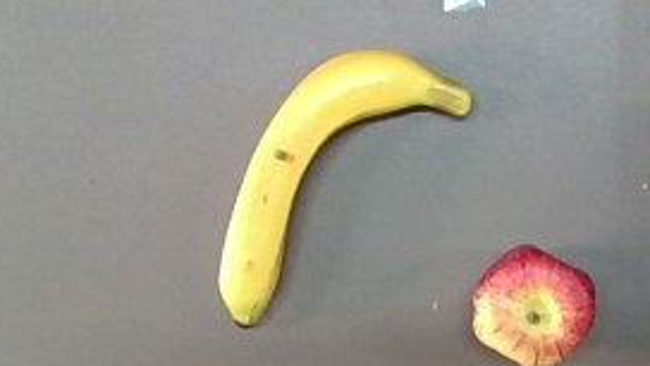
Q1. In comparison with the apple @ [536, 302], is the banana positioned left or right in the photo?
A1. left

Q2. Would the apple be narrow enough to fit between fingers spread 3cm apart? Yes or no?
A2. no

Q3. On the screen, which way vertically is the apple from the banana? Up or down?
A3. down

